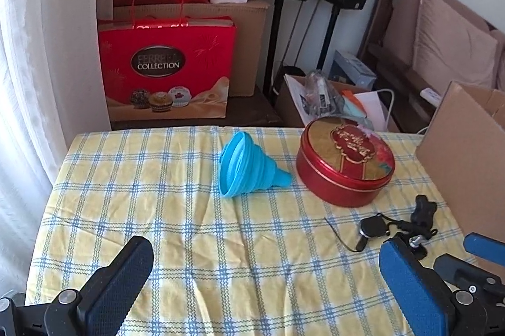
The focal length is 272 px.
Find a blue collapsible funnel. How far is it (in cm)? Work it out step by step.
Location: (248, 164)
Endpoints: (245, 131), (256, 192)
Apparent span = √((256 - 245)² + (192 - 131)²) = 62 px
Actual span ≈ 5.9 cm
Depth = focal length · actual span / apparent span = 272 · 5.9 / 62 = 25.9 cm
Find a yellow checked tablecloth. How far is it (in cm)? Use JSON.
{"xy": [224, 296], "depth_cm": 20.0}
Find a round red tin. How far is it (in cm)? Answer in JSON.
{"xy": [345, 166], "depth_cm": 26.6}
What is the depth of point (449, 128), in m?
0.31
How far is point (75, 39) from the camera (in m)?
0.32
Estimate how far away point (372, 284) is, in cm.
22.4
